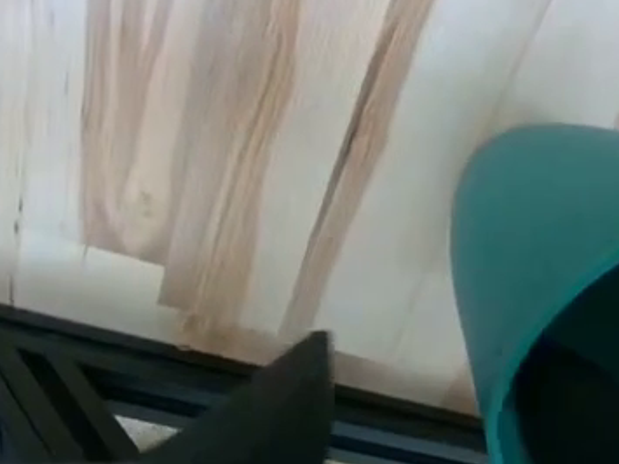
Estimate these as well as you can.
1. What depth does the camera see the spot at pixel (255,288) at (inches)?
7.9
2. i need the depth for the spot at pixel (319,168)
Answer in inches.
7.2
3. Checking: how far is the spot at pixel (255,288) from the spot at pixel (319,168) (inches)?
1.9
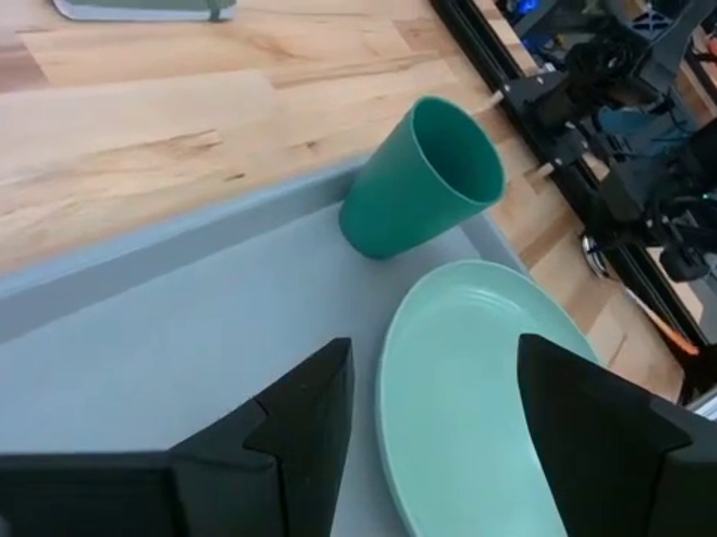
4. What depth does the camera see the cup located at (421,176) at (inches)?
11.4
5. i need the depth for the spot at pixel (103,187)
Answer in inches.
10.9
6. Checking: how far is the cup located at (421,176) from the plate located at (483,396) (inches)?
6.8
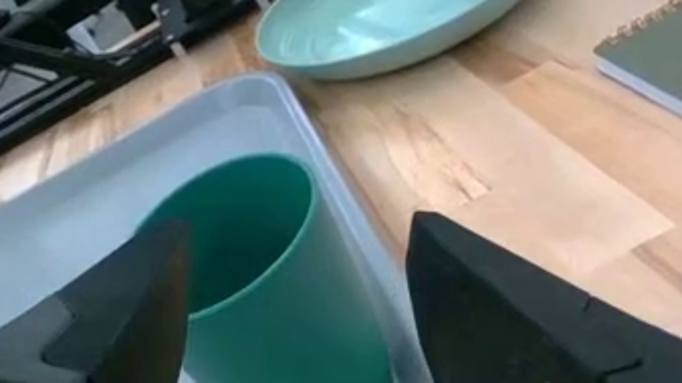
7. What depth does the camera see the spot at pixel (646,190) at (inches)?
12.2
8. i need the depth for the spot at pixel (89,301)
Answer in inches.
2.7
9. Checking: how far is the spot at pixel (65,146) from the cup located at (263,297) (inches)?
21.2
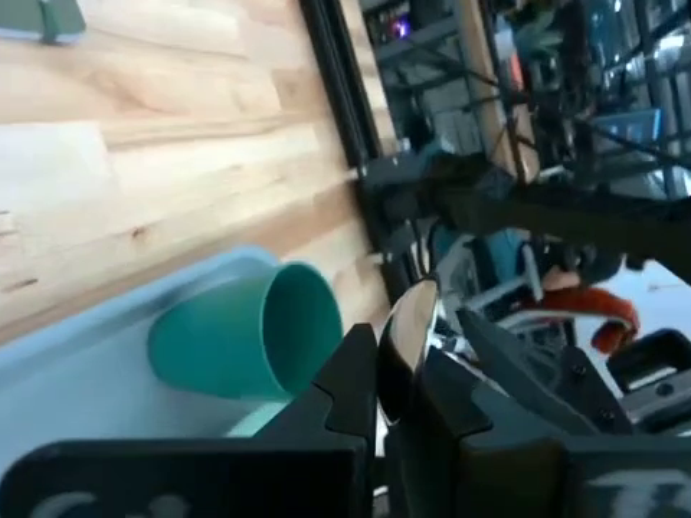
10. What depth does the camera see the spoon located at (408,334) at (inches)?
3.5
11. i need the depth for the cup located at (249,341)
Answer in inches.
9.4
12. Checking: how far is the spot at pixel (452,207) from the spoon located at (408,334) (inches)?
18.1
